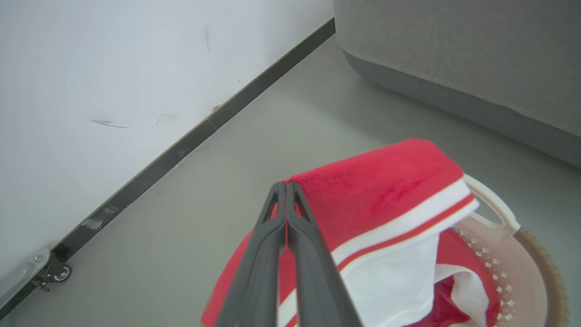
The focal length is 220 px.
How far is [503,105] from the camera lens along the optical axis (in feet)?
0.990

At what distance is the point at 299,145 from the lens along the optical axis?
1.686 ft

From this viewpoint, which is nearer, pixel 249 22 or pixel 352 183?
pixel 352 183

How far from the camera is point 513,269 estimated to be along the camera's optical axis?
20.3 cm

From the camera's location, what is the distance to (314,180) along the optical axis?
0.125 m

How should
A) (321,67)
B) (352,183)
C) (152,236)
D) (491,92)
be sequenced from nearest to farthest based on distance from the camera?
(352,183) → (491,92) → (152,236) → (321,67)

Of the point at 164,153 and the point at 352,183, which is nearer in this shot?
the point at 352,183

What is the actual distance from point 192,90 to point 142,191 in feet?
0.952

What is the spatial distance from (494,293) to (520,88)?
0.258 meters

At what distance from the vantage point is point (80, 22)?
337 millimetres

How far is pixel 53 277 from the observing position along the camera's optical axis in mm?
452

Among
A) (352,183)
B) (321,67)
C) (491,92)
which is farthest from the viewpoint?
(321,67)

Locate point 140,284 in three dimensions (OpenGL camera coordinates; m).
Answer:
(-0.301, -0.223, -0.428)

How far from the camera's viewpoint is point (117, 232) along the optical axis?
1.687ft

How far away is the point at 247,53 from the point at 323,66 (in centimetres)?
22.8

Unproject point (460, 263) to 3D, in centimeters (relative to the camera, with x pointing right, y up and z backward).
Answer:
(17.3, -9.1, -21.7)

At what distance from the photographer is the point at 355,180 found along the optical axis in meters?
0.122

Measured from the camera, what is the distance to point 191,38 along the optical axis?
0.459 m

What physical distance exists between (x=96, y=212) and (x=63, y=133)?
204 mm

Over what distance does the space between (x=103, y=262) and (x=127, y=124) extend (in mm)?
317

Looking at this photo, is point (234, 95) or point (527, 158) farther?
point (234, 95)

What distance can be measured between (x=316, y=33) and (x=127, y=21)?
0.502 meters

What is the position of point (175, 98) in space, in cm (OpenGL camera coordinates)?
(-26.6, 17.3, -50.3)
